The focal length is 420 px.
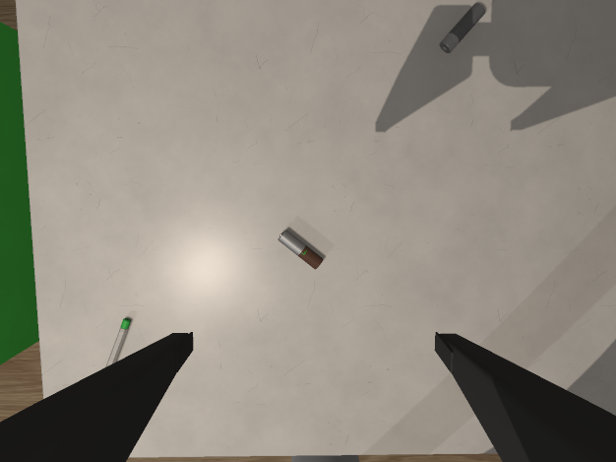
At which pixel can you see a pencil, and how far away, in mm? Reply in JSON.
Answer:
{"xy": [118, 341], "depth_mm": 440}

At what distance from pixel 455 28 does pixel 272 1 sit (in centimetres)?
18.2

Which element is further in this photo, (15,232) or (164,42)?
(15,232)

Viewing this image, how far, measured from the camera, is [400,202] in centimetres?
43.8

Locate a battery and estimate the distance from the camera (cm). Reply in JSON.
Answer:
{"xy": [300, 249], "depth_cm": 42.7}

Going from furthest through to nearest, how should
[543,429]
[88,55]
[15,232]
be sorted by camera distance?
[15,232] → [88,55] → [543,429]

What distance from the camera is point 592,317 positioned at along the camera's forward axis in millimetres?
460

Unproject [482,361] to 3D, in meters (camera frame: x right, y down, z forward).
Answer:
(0.047, 0.035, 0.111)

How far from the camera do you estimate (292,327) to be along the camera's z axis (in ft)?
1.481

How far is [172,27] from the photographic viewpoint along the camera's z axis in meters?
0.411

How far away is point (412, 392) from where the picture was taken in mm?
464

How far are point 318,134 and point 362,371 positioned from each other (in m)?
0.261

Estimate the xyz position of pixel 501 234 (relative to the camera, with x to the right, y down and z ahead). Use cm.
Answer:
(20.7, 0.4, 44.6)

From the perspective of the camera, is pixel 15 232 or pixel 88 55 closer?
pixel 88 55

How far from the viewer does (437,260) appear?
447 millimetres

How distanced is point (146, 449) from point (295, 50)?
0.457 m

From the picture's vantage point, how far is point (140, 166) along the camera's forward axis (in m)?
0.427

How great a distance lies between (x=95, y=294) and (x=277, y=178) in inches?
8.93

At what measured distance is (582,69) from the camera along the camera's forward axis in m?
0.427
